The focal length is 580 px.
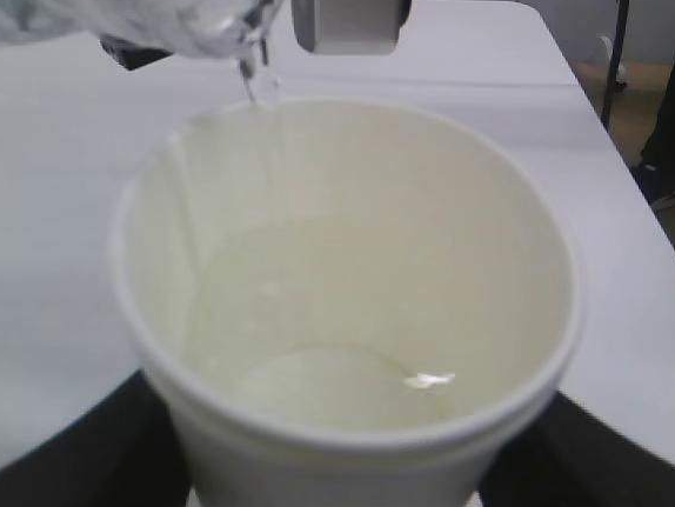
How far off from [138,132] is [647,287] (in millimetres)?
278

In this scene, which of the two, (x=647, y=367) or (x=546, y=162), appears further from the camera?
(x=546, y=162)

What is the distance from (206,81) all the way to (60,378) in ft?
0.79

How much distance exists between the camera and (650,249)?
0.27 m

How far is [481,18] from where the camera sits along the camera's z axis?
0.47 metres

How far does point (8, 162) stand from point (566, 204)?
29.6cm

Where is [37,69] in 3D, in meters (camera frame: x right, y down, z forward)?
(-0.211, -0.129, 0.399)

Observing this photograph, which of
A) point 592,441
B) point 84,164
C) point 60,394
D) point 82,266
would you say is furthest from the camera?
point 84,164

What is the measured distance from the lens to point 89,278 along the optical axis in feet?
0.82

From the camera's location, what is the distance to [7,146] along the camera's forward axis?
0.33 metres

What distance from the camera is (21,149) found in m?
0.33

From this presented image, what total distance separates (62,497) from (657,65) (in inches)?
86.59

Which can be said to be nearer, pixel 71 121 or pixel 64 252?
pixel 64 252

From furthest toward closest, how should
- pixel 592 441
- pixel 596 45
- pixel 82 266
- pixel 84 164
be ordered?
pixel 596 45 → pixel 84 164 → pixel 82 266 → pixel 592 441

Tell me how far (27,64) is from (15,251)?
211mm

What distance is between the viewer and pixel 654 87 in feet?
5.93

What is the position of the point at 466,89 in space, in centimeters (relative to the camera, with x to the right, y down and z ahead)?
(8.5, -10.8, 37.9)

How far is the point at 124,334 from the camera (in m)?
0.23

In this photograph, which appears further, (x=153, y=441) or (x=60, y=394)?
(x=60, y=394)

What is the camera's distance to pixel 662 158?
1314 millimetres

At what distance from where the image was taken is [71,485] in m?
0.07

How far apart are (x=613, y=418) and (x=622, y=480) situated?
0.15m

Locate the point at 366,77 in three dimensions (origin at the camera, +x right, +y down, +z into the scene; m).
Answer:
(0.020, -0.121, 0.394)
